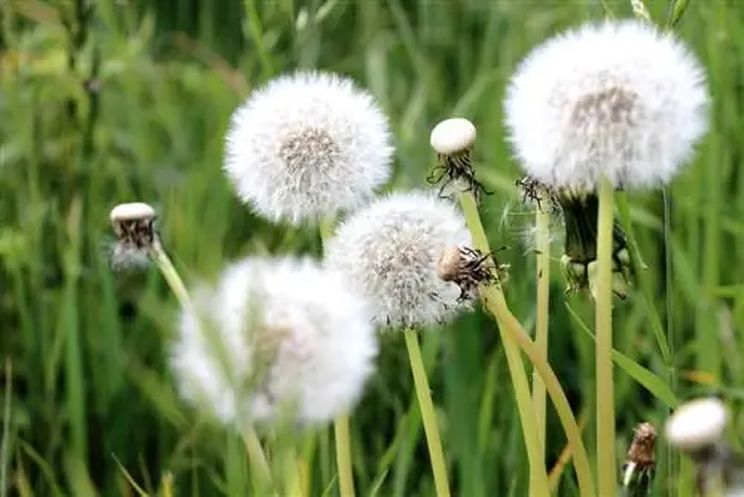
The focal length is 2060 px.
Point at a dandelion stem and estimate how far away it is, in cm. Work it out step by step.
Pixel: (542, 319)
Opposite edges: (539, 206), (542, 459)
Span in pixels = √((542 - 539)² + (459 - 206)²) = 253 px
Actual span ≈ 6.5 cm
Depth = focal length · actual span / span in pixels = 2060 · 6.5 / 253 = 52.9 cm
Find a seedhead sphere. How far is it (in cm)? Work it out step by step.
Pixel: (274, 344)
Opposite edges: (171, 354), (375, 337)
Span in pixels = √((375 - 171)² + (354 - 337)²) = 205 px
Actual span ≈ 4.4 cm
Depth = focal length · actual span / span in pixels = 2060 · 4.4 / 205 = 44.2 cm
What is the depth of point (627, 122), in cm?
47.6
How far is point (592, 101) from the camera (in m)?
0.48
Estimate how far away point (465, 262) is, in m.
0.50
